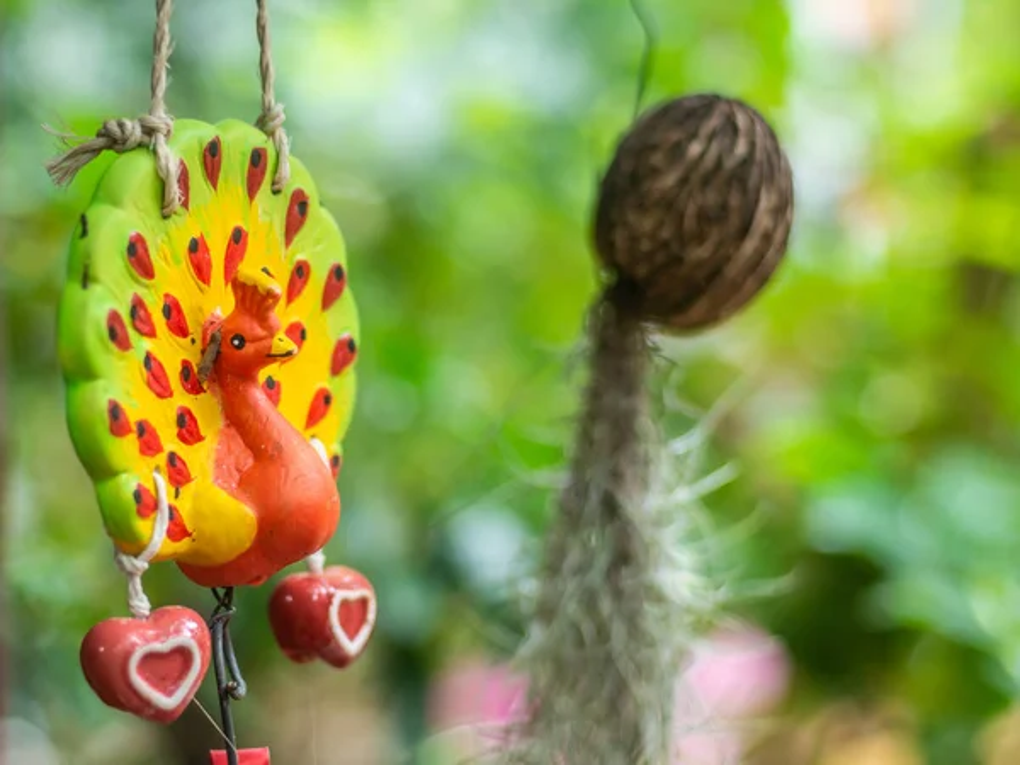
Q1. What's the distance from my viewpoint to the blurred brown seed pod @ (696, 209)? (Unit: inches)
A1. 15.4 inches from the camera.

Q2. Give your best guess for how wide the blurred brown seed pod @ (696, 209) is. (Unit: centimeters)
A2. Roughly 4.4 centimeters.

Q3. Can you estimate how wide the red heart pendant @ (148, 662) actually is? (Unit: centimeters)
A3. It's about 2.2 centimeters across.

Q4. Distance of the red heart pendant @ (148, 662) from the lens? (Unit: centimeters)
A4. 30.5 centimeters from the camera.

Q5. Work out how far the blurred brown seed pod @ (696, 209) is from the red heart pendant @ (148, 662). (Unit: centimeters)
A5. I get 16.1 centimeters.

